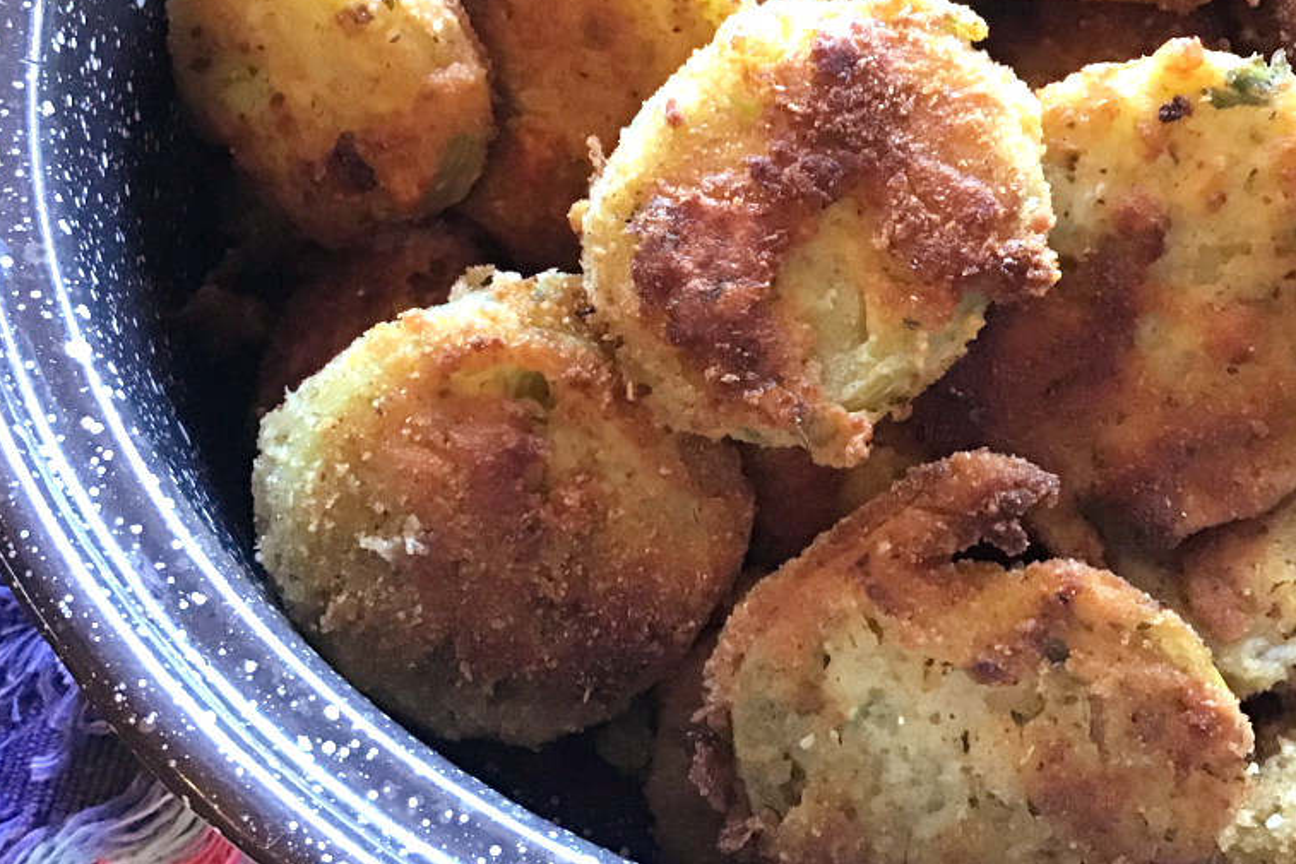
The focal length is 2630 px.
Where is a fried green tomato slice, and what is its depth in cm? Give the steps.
Pixel: (968, 727)
Endpoints: (721, 637), (1231, 818)
Size in the image = √((1231 − 721)² + (818 − 637)²) = 541 px
True size ≈ 7.0 cm
Depth = focal length × true size ÷ size in the image = 2630 × 7.0 ÷ 541 = 34.0 cm
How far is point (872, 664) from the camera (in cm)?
34.4
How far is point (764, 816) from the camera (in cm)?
34.4
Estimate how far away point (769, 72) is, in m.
0.340
